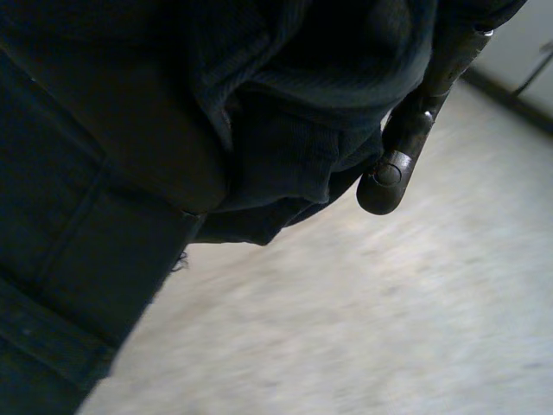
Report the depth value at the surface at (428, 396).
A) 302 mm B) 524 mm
B
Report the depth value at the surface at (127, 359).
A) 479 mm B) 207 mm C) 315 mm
A
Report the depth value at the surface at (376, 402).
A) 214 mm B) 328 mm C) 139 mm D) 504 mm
D
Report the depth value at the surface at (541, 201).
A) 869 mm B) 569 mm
A
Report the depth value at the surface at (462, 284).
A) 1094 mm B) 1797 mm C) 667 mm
C
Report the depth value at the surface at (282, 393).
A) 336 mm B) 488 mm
B
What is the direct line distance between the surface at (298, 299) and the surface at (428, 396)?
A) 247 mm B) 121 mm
A
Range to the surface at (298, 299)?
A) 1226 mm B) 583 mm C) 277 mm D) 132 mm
B
